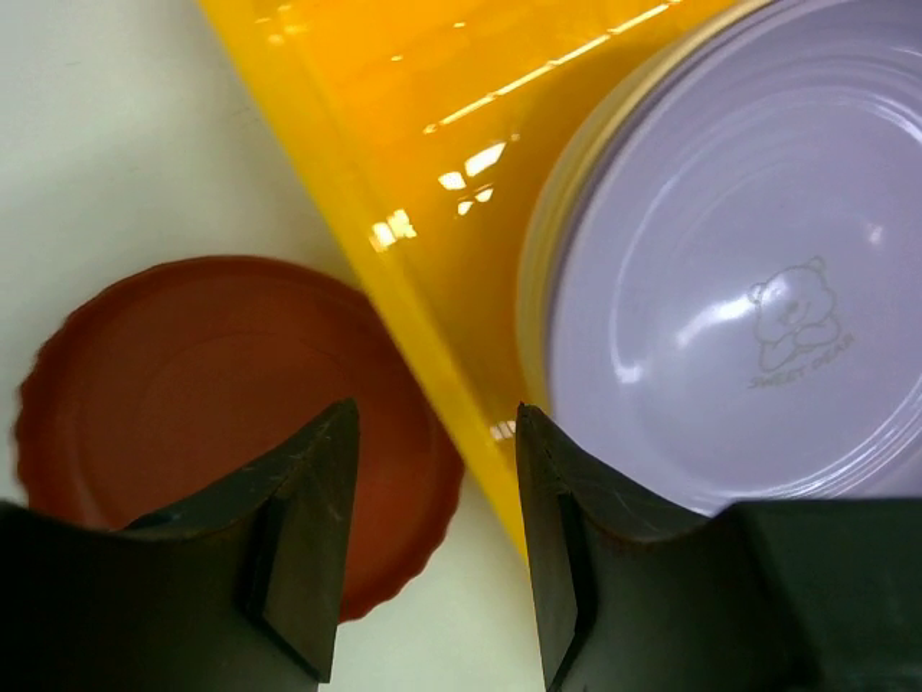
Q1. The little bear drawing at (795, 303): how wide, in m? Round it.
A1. Somewhere near 0.03 meters.

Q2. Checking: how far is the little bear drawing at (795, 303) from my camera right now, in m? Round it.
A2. 0.19 meters, roughly.

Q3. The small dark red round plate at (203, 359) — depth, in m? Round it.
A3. It's 0.23 meters away.

